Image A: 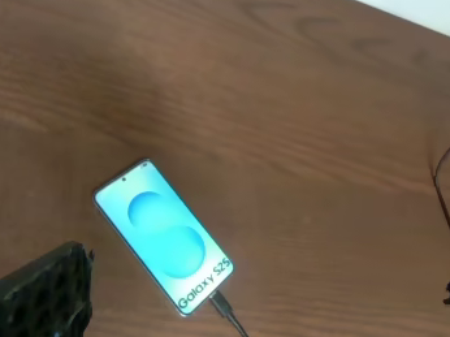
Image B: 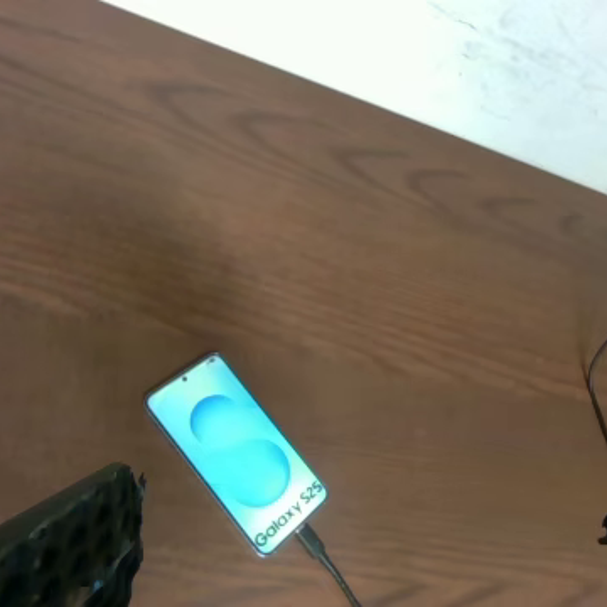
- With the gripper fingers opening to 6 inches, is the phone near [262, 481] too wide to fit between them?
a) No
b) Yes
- a) No
